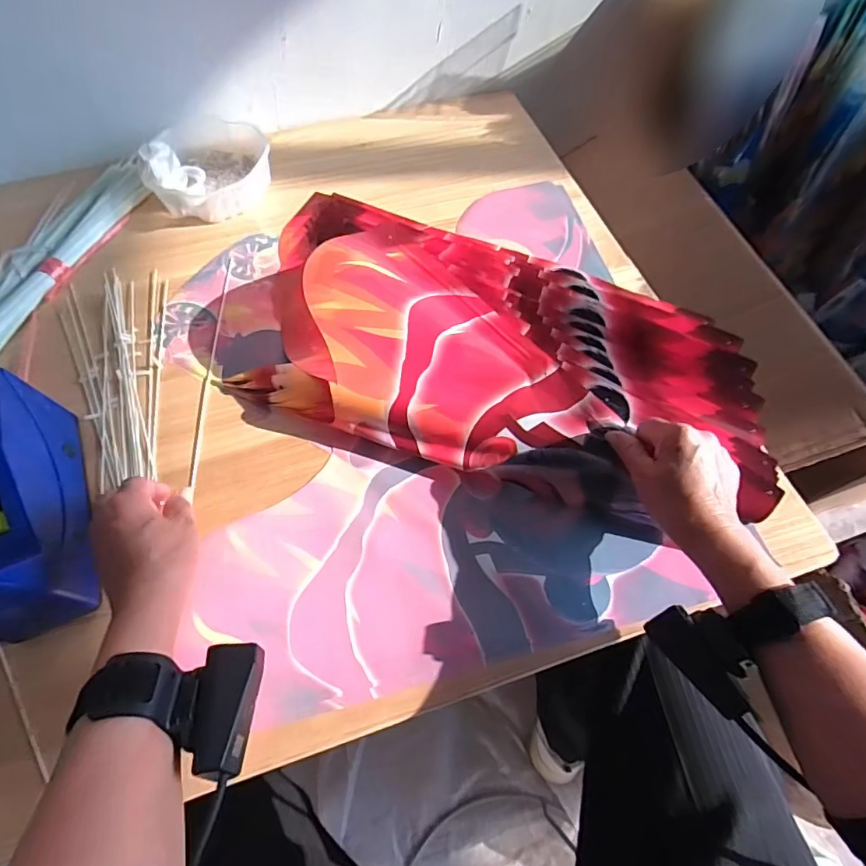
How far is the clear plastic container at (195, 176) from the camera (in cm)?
63.9
